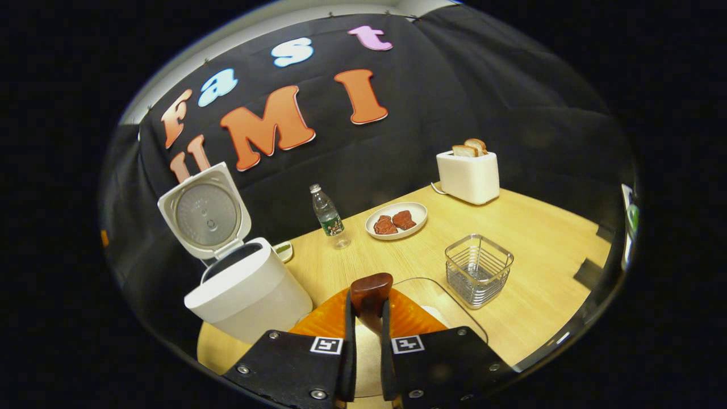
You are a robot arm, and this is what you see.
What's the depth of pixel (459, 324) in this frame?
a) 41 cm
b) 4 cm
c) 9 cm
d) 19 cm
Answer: d)
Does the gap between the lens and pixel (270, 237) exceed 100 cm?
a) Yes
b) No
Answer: b)
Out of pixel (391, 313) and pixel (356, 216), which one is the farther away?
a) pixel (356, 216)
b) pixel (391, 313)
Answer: a)
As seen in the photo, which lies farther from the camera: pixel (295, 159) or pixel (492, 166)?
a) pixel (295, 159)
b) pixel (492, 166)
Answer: a)
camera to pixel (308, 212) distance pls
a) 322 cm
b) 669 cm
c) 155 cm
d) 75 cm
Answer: d)
